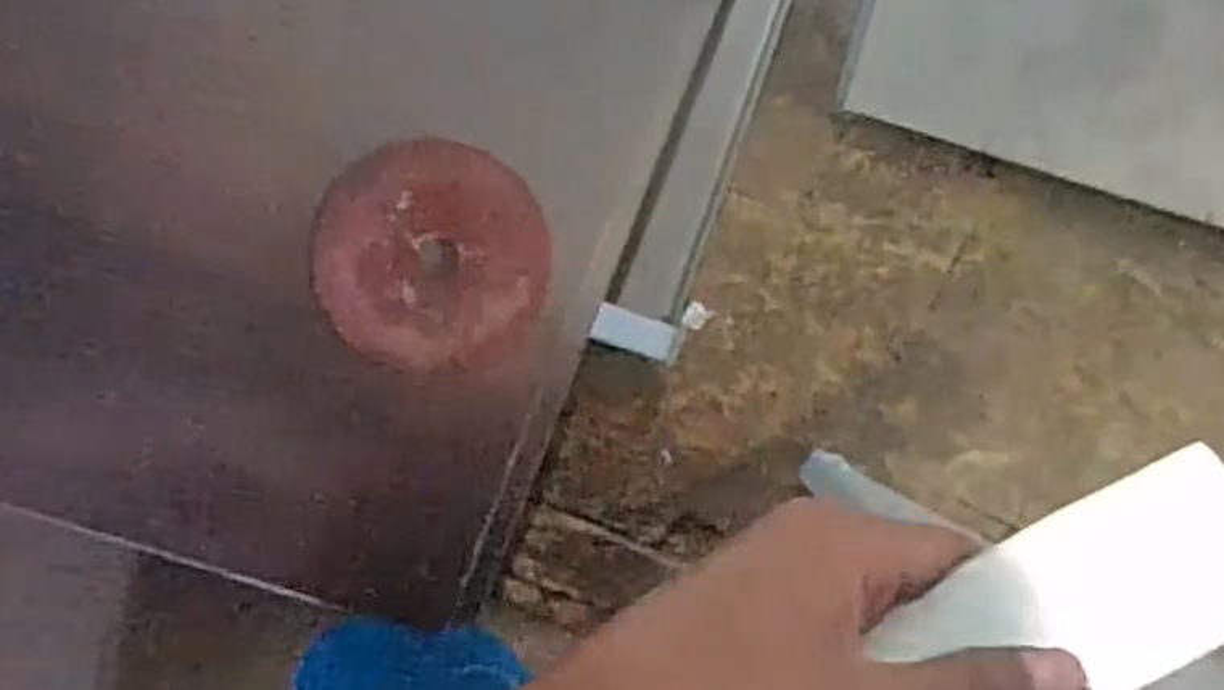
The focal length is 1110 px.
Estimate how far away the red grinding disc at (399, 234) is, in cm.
43.7
